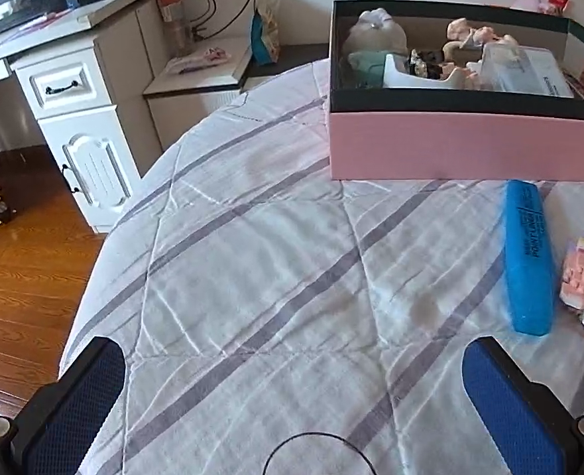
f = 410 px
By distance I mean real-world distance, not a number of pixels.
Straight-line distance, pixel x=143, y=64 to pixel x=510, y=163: 114.5 centimetres.
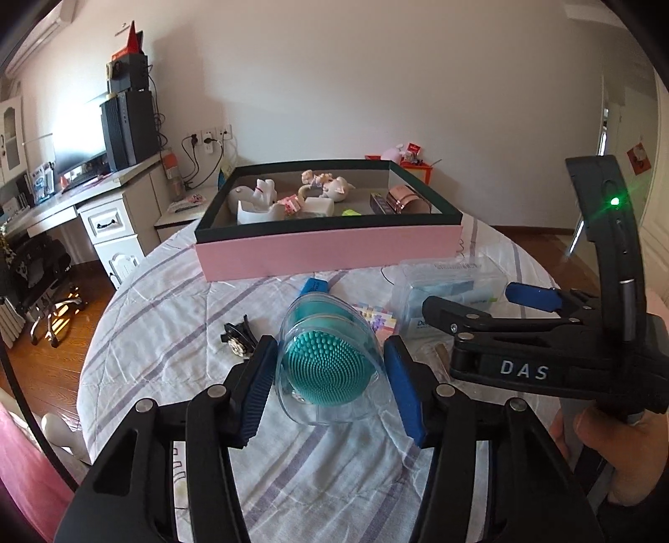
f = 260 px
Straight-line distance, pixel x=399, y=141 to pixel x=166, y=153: 132.3 centimetres.
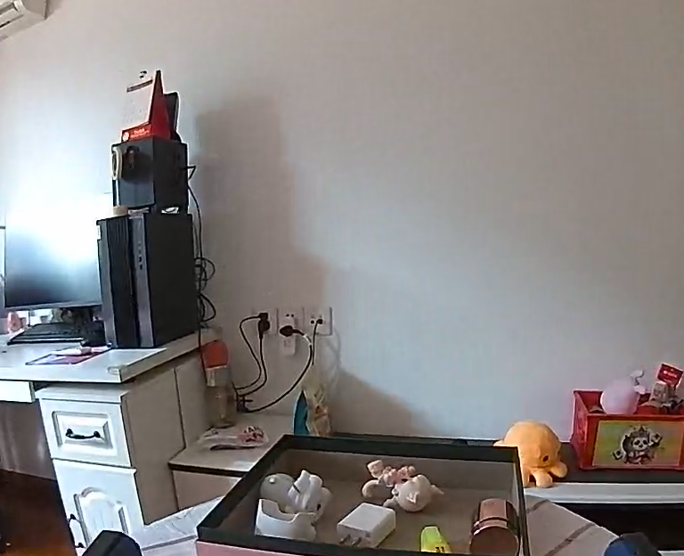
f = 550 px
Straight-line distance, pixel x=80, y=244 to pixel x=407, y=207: 106.1 centimetres.
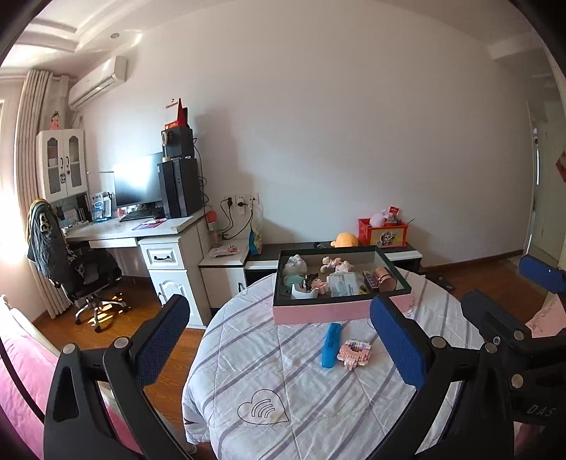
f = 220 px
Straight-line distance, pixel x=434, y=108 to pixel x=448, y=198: 80.1 centimetres.
